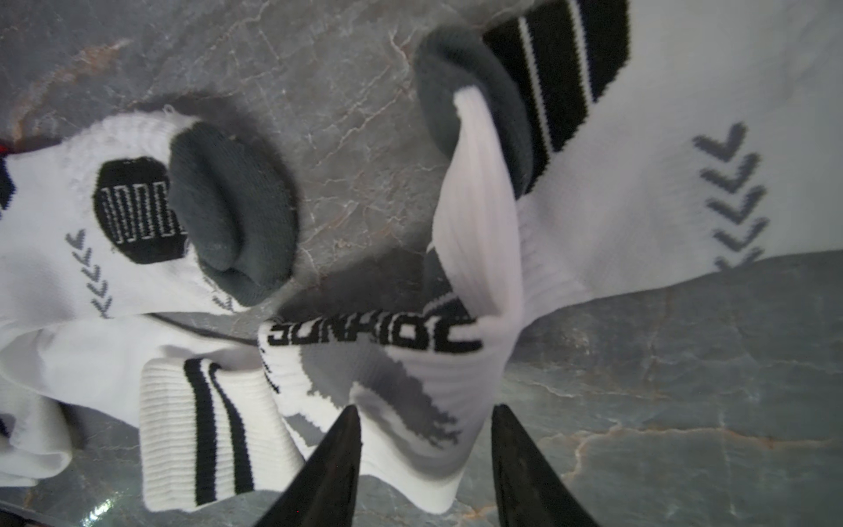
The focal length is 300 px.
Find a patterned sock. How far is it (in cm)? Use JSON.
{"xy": [101, 253], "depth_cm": 15.0}
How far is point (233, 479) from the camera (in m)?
0.156
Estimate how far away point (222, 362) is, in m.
0.156
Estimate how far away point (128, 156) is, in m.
0.128
